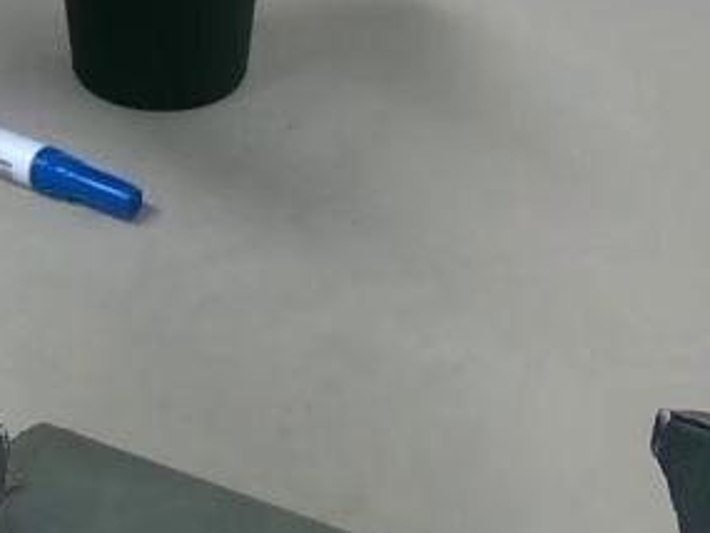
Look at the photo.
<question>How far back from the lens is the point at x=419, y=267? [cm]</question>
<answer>About 25.4 centimetres from the camera.</answer>
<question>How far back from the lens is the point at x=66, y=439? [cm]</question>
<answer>About 18.7 centimetres from the camera.</answer>
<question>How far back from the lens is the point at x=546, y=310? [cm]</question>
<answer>About 24.8 centimetres from the camera.</answer>
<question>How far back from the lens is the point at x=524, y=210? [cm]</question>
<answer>About 27.9 centimetres from the camera.</answer>
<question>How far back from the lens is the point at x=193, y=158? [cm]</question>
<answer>About 28.0 centimetres from the camera.</answer>
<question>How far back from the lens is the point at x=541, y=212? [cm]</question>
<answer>About 27.9 centimetres from the camera.</answer>
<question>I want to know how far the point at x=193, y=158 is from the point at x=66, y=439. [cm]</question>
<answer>It comes to 11.3 centimetres.</answer>
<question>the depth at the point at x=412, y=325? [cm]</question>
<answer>Roughly 23.8 centimetres from the viewpoint.</answer>
